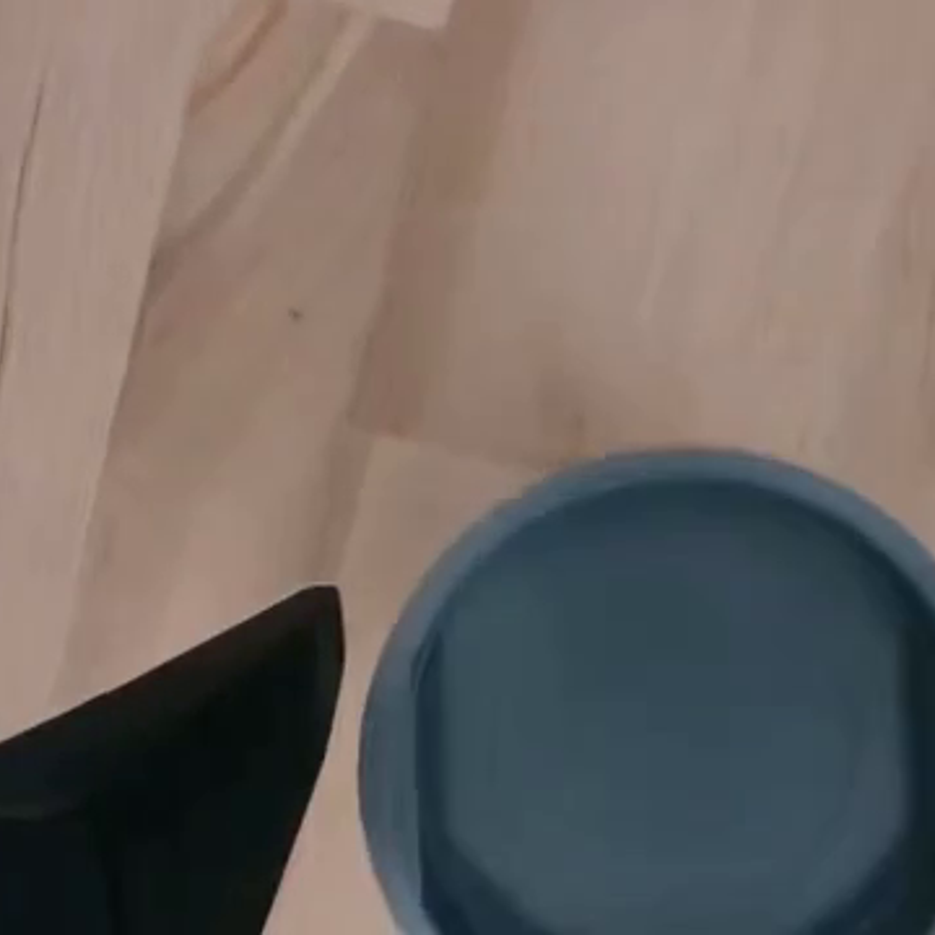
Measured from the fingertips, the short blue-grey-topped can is 23 millimeters away.
